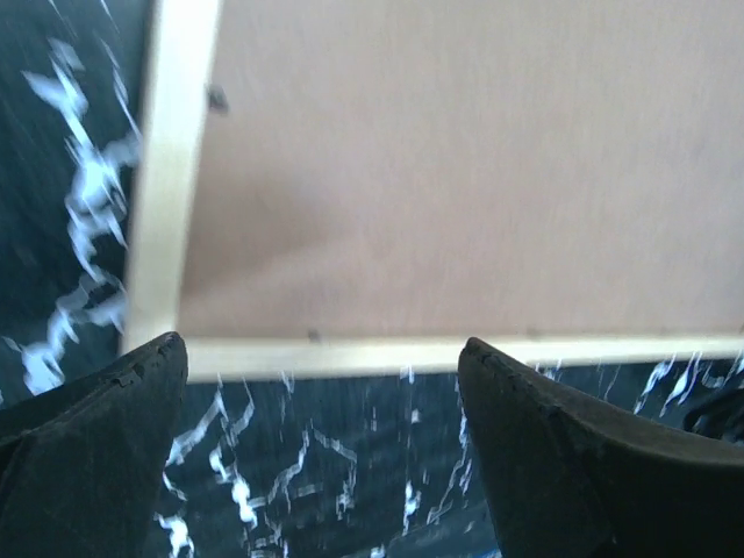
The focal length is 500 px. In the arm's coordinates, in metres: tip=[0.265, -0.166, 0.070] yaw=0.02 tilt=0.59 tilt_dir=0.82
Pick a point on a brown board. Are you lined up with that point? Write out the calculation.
Brown board: at (524, 167)
Where the gripper would land: (261, 270)
Gap right in the picture: about 0.123 m
Gap up in the picture: about 0.029 m
Picture right, in the arm's axes = (cos(yaw), sin(yaw)) = (cos(0.02), sin(0.02)) = (1.000, 0.020)
Picture up, in the arm's axes = (-sin(yaw), cos(yaw)) = (-0.020, 1.000)
Move = gap right * picture right + gap up * picture up = 0.123 * (1.000, 0.020) + 0.029 * (-0.020, 1.000) = (0.122, 0.031) m
Target = tip + move = (0.265, -0.166) + (0.122, 0.031) = (0.387, -0.135) m
Distance to move = sqrt(0.122^2 + 0.031^2) = 0.126 m
Lined up (within 0.02 m)? 0.126 >= 0.02, so no
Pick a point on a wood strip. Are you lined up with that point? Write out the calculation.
Wood strip: at (179, 37)
Where the gripper would land: (261, 270)
Gap right in the picture: about -0.021 m
Gap up in the picture: about 0.081 m
Picture right, in the arm's axes = (cos(yaw), sin(yaw)) = (cos(0.02), sin(0.02)) = (1.000, 0.020)
Picture up, in the arm's axes = (-sin(yaw), cos(yaw)) = (-0.020, 1.000)
Move = gap right * picture right + gap up * picture up = -0.021 * (1.000, 0.020) + 0.081 * (-0.020, 1.000) = (-0.023, 0.081) m
Target = tip + move = (0.265, -0.166) + (-0.023, 0.081) = (0.242, -0.085) m
Distance to move = sqrt((-0.023)^2 + 0.081^2) = 0.084 m
Lined up (within 0.02 m)? 0.084 >= 0.02, so no
